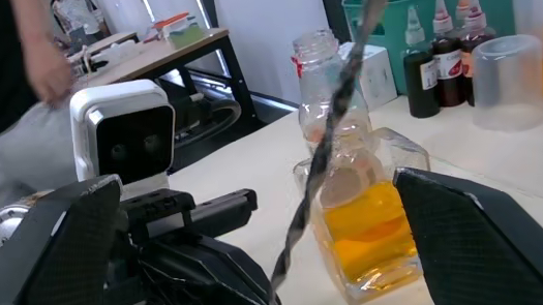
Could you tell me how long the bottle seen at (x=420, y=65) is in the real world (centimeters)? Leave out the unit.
13.8
